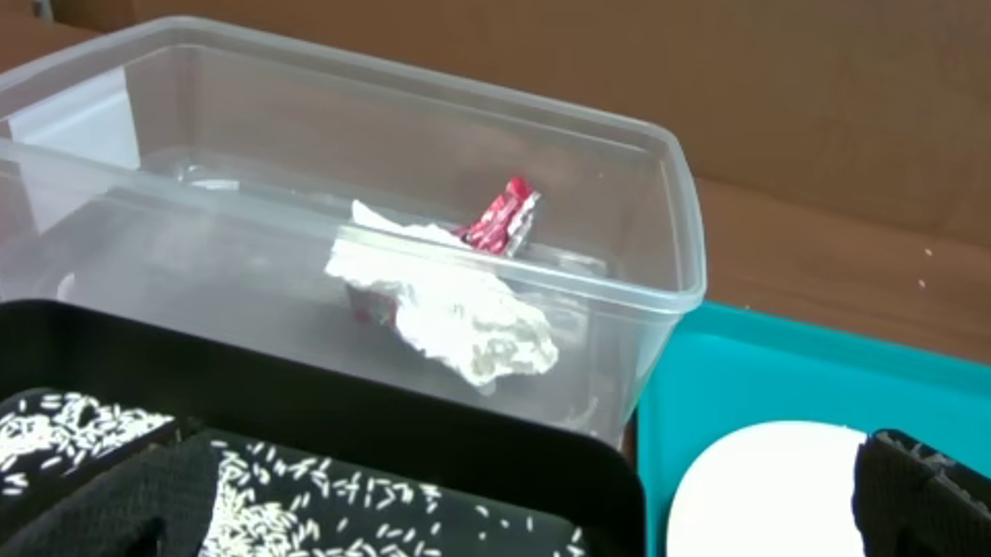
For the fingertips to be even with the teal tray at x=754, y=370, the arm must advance 24.3 cm.
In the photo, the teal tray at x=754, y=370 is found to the right of the gripper.
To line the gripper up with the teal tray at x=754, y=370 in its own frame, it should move 12.6 cm to the right and 17.9 cm down.
